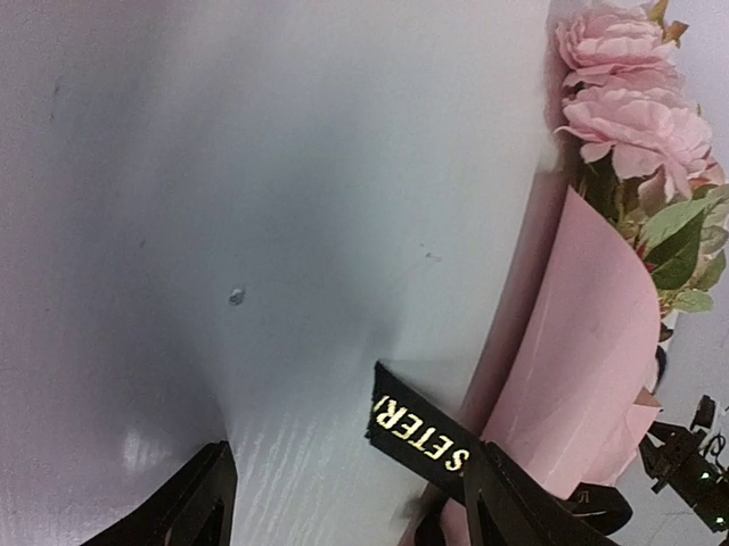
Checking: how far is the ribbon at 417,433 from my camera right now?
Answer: 12.8 centimetres.
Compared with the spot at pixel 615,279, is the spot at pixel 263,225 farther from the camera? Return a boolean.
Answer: False
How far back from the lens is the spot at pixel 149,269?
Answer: 7.6 centimetres.
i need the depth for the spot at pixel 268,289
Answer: 9.3 centimetres.
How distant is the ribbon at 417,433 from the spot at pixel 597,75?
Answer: 16.3 centimetres.
